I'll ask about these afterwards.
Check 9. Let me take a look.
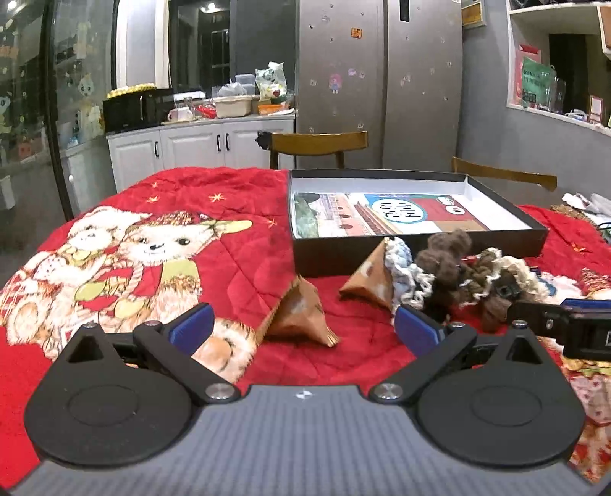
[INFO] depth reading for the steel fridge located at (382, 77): 1.277 m
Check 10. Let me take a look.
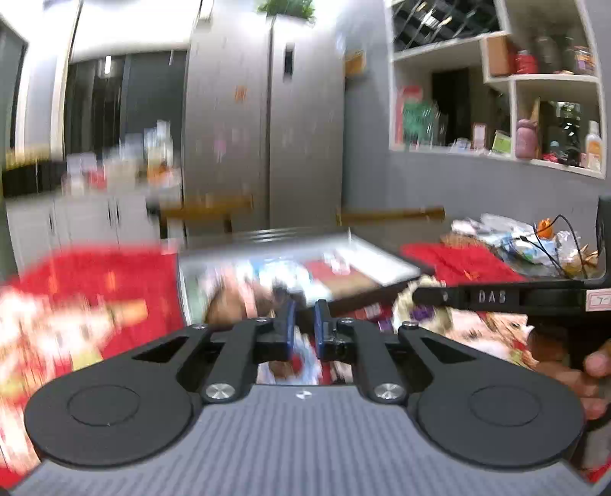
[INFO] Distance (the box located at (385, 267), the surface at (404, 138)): 1.100 m
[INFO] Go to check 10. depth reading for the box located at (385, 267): 0.455 m
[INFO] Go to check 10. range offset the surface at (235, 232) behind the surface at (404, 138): 0.211 m
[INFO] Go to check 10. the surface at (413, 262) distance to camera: 0.408 m
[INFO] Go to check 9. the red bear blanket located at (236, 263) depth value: 0.289 m
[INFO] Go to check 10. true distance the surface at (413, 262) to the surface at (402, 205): 1.087 m
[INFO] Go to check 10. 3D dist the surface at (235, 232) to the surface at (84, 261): 1.116 m
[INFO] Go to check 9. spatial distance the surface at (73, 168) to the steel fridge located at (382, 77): 2.074 m
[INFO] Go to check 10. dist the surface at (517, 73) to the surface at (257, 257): 1.126 m
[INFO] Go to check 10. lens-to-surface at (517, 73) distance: 0.713 m
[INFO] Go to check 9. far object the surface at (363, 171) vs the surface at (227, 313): The surface at (363, 171)
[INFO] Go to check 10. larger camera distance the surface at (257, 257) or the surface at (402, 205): The surface at (402, 205)
